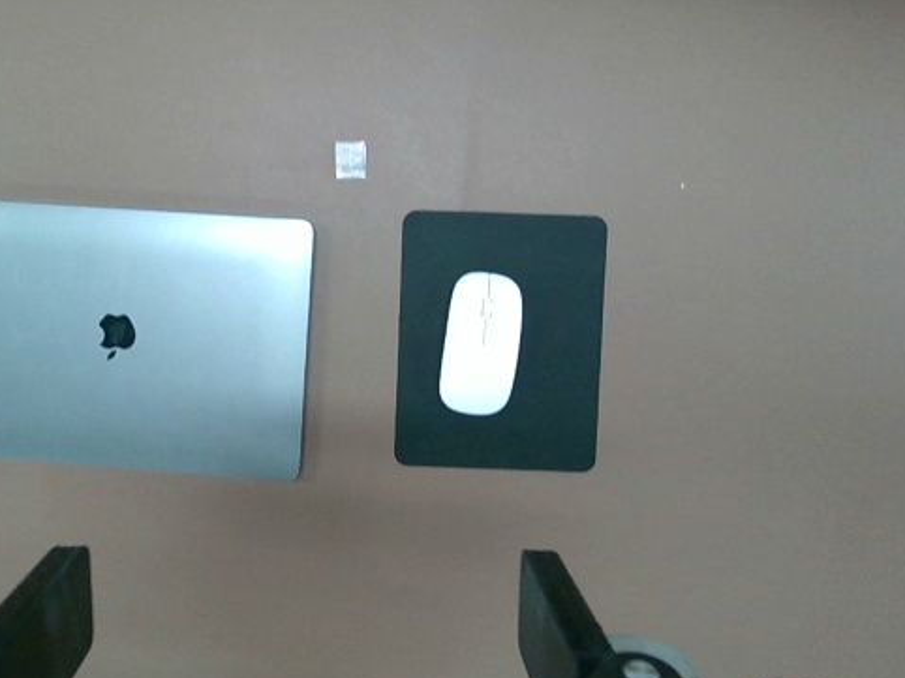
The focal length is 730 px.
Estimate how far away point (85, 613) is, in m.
0.151
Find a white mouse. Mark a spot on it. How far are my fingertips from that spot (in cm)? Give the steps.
Where the fingertips would meet: at (307, 567), depth ≈ 16.4 cm
White mouse: at (483, 342), depth ≈ 58.7 cm
Ahead = object depth - fingertip depth = 58.7 - 16.4 = 42.3 cm
Right of the fingertips ≈ 11.5 cm
Down from the fingertips ≈ -2.1 cm
Straight-line distance = √(ahead² + right² + down²) = √(42.3² + 11.5² + (-2.1)²) = 43.9 cm
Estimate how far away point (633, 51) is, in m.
0.572
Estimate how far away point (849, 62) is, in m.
0.566
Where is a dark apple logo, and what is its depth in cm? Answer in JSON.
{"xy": [117, 329], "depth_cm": 58.9}
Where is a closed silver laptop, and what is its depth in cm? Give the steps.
Position in the image: (179, 399)
Opposite edges: (114, 466), (130, 209)
Span in the image = √((130 - 114)² + (466 - 209)²) = 257 px
Actual span ≈ 21.0 cm
Depth = focal length × actual span / span in the image = 730 × 21.0 / 257 = 59.6 cm
